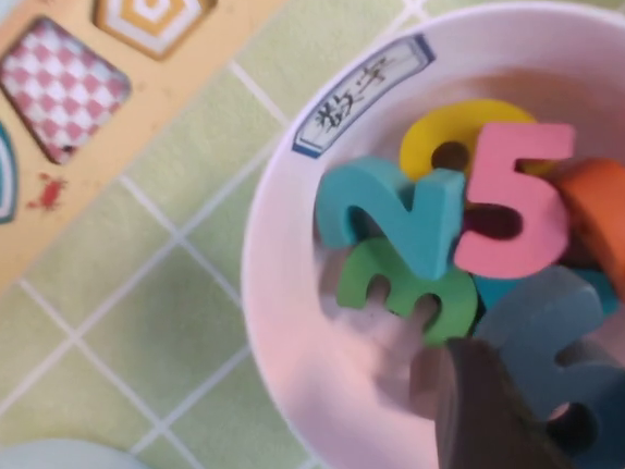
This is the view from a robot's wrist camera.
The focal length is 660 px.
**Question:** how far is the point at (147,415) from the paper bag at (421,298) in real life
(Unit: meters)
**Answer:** This image doesn't seem to have a paper bag in it.

**Question:** From the bowl at (271,267), how far is the point at (142,78) (meters)?
**Answer:** 0.076 metres

**Question:** Does the photo show a small label? Return a boolean.
**Answer:** True

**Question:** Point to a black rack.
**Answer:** I can't answer that: there isn't a black rack in the photo.

**Question:** What's the z-distance of the point at (305,16) from the camera (meters)?
**Answer:** Roughly 0.195 metres from the viewpoint.

